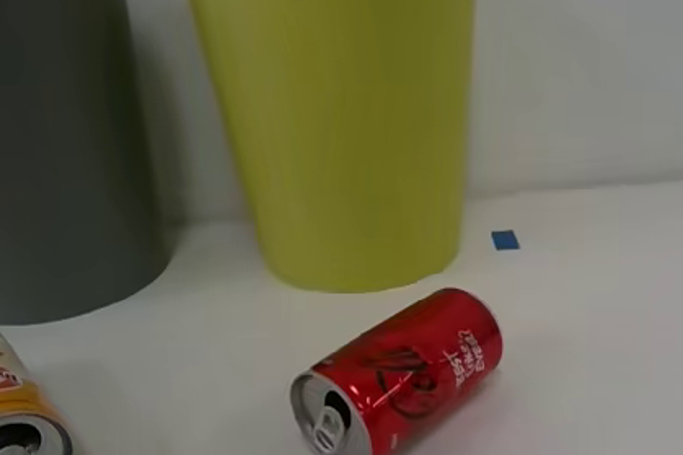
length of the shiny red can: 11.2 centimeters.
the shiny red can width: 5.4 centimeters.
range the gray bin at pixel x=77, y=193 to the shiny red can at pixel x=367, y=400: 28.3 centimeters.
